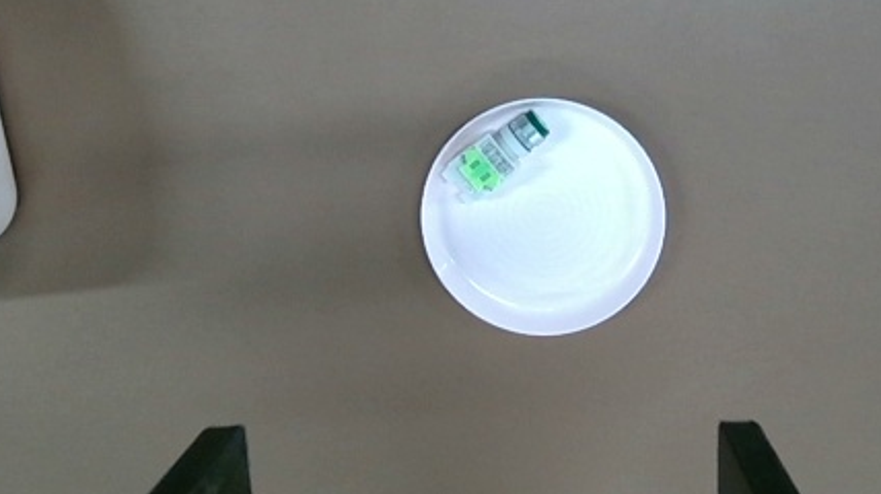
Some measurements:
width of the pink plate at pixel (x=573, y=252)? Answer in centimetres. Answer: ~18.4 cm.
